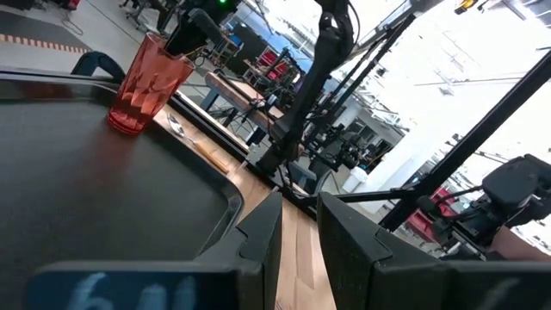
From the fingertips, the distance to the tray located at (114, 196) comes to 13 inches.
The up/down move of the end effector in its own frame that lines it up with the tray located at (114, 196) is 4 inches down.
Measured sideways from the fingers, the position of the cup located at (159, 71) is 8 inches left.
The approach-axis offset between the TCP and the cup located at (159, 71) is 15 inches.
